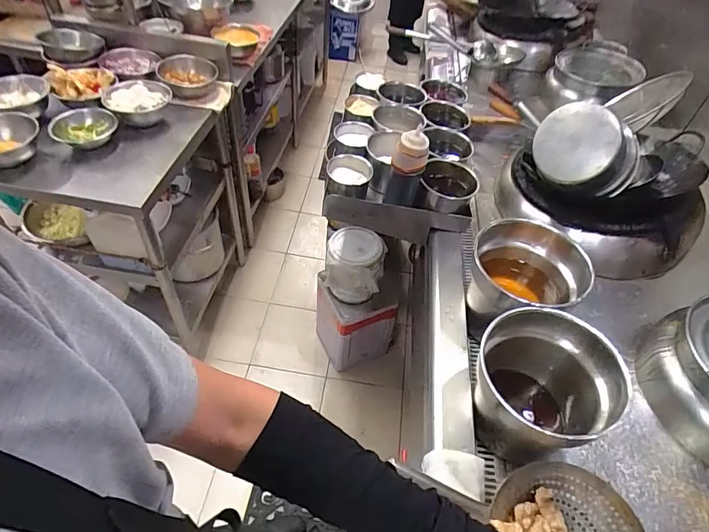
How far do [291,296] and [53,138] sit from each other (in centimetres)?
113.3

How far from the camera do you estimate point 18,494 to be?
196 mm

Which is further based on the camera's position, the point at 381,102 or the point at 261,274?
the point at 261,274

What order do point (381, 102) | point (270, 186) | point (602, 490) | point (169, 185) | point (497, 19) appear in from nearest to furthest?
point (602, 490) → point (381, 102) → point (169, 185) → point (497, 19) → point (270, 186)

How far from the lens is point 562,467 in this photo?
71.7 centimetres

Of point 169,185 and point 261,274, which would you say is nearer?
point 169,185

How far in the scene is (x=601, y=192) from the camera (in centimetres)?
107.8

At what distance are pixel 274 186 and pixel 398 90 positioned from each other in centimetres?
106.1

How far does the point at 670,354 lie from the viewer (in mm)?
889

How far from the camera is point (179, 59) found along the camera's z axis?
1317mm

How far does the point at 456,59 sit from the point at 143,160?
1.41m

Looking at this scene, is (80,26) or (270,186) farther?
(270,186)

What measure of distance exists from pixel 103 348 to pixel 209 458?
172 mm

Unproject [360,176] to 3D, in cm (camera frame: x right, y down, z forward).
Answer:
(1.6, -22.9, 110.6)

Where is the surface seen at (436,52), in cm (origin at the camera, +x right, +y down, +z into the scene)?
(35.0, -90.9, 183.5)

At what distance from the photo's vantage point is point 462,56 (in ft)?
5.89

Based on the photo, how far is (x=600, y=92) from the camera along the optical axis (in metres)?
1.52

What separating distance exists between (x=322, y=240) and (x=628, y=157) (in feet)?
4.40

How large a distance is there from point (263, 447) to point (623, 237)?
1.05 m

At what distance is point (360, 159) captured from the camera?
1.12 meters

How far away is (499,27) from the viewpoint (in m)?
1.94

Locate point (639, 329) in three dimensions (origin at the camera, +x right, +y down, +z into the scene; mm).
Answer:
(680, 152, 1030)

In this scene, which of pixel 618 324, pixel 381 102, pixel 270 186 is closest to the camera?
pixel 618 324
